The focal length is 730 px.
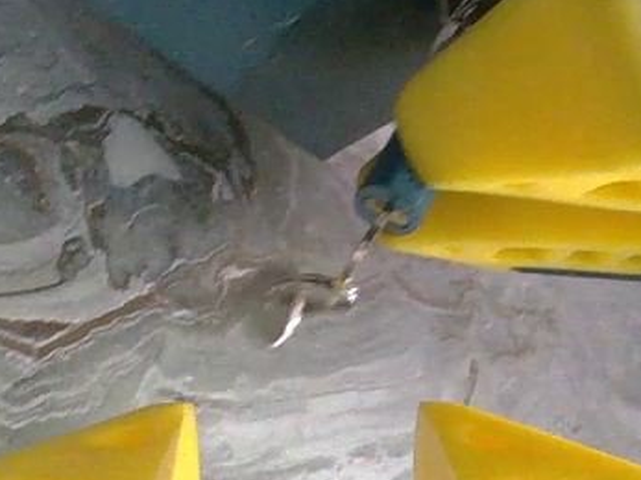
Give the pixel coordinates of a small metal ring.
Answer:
[314, 292]

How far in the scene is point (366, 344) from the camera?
8.41 inches

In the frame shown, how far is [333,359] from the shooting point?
0.198 meters

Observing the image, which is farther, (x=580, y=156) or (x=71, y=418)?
(x=71, y=418)

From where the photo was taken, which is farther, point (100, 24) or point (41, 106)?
point (100, 24)

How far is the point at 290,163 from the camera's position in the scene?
0.706ft

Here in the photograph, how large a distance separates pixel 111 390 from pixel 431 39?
3.49 inches

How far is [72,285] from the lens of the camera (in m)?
0.139

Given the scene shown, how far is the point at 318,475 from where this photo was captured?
177 mm

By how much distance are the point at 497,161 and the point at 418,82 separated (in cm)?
1.6

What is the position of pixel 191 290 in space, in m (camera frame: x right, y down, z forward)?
(-0.029, 0.011, 0.164)

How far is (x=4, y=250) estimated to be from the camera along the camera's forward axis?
0.129 meters

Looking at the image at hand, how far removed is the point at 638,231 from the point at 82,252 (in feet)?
0.335

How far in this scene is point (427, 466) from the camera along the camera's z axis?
88 mm

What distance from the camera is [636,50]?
0.290 ft

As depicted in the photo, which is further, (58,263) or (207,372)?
(207,372)

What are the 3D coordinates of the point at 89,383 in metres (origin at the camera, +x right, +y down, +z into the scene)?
(-0.042, 0.026, 0.135)

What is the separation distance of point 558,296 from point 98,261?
10.82 inches
